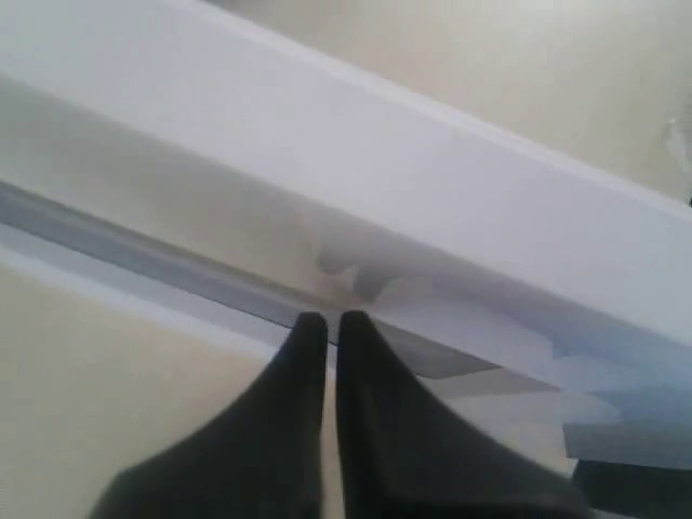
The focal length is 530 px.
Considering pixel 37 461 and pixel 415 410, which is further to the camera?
pixel 37 461

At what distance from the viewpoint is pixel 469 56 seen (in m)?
0.436

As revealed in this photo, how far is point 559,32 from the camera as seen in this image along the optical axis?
45.9cm

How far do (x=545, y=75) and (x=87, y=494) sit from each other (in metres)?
0.432

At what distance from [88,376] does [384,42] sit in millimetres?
320

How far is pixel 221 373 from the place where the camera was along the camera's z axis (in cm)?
30.6

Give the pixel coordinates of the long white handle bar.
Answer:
(433,184)

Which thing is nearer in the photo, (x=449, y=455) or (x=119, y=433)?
(x=449, y=455)

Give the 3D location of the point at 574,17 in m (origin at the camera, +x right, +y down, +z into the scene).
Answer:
(0.201, -0.189, 0.468)

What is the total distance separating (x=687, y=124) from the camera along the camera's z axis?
44.4 cm

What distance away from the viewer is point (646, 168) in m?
0.422

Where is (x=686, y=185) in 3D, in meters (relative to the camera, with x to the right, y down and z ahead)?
(0.268, -0.039, 0.422)

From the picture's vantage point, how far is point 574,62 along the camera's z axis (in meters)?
0.450

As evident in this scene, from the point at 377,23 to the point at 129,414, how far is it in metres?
0.339

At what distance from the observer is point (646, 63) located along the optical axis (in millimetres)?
461

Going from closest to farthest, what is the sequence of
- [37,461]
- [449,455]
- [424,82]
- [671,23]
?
[449,455], [37,461], [424,82], [671,23]

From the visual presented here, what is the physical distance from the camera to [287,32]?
1.384ft

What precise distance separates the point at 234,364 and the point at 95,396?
0.074 m
